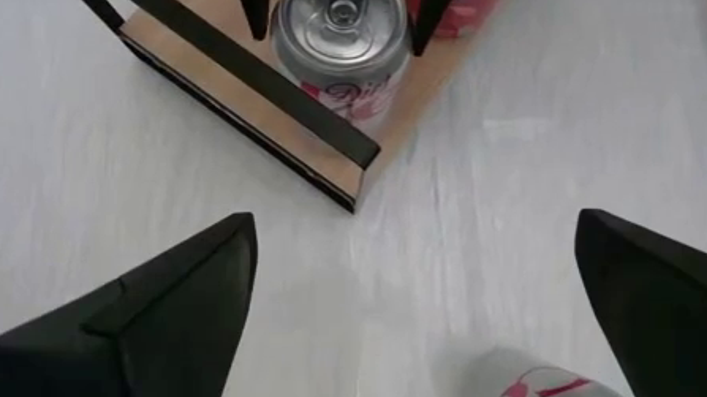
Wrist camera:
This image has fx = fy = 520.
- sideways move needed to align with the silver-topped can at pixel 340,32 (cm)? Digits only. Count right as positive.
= -2.2
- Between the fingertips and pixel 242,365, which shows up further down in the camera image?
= pixel 242,365
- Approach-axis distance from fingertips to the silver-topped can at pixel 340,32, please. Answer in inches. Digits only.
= 5.2
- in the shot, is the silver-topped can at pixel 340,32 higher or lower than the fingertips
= higher
